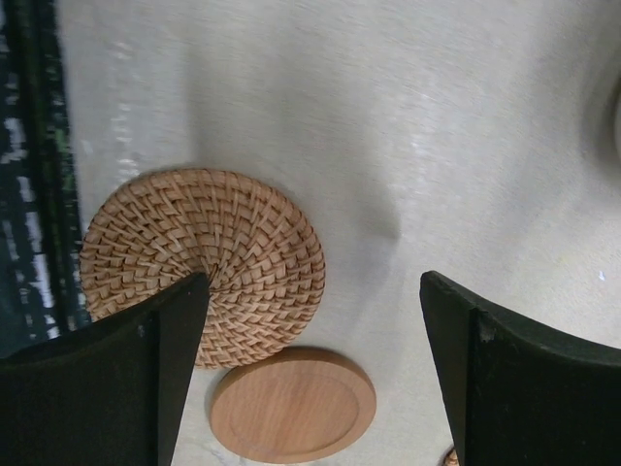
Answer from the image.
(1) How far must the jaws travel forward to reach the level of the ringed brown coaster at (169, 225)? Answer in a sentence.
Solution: Along where the gripper points, the separation between its tips and the ringed brown coaster at (169, 225) is 11 mm.
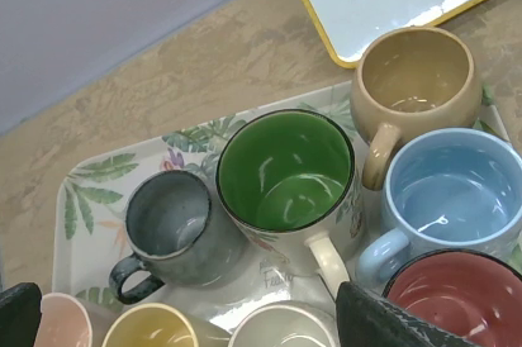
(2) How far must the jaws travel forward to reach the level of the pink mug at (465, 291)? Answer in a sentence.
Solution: Along where the gripper points, the separation between its tips and the pink mug at (465, 291) is 95 mm.
